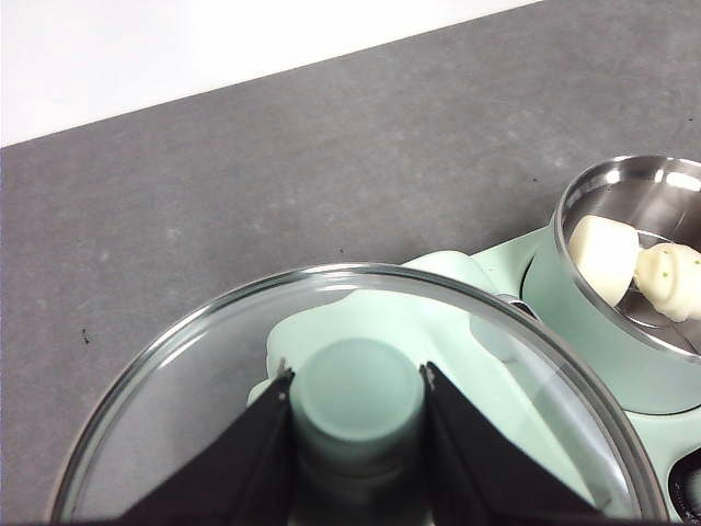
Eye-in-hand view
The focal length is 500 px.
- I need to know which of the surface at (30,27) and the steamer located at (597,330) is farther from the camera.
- The surface at (30,27)
